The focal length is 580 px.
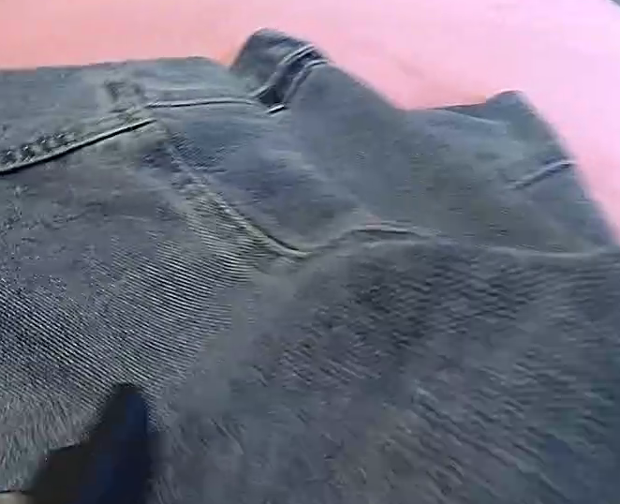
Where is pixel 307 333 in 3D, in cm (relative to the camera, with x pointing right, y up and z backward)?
(0.0, -1.8, -12.8)

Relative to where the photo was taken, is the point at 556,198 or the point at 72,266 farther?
the point at 556,198

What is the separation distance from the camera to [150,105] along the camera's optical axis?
0.582 feet

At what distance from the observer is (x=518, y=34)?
0.324 meters

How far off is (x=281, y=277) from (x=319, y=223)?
0.023m

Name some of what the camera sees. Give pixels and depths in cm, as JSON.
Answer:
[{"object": "denim jacket", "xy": [67, 272], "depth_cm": 13.2}]

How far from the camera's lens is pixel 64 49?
29.7 cm

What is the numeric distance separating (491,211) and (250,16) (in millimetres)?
210

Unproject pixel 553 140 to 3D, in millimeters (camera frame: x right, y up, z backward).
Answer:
(101, 46, -221)

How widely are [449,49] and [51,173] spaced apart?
0.233 meters

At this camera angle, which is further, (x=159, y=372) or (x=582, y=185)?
(x=582, y=185)

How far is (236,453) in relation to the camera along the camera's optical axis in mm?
110

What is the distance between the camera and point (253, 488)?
10.5cm

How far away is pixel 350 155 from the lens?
0.667 feet

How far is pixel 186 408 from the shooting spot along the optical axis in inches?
4.59

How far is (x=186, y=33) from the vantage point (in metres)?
0.307

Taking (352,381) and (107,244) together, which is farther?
(107,244)

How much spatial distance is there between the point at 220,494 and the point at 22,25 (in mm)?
344
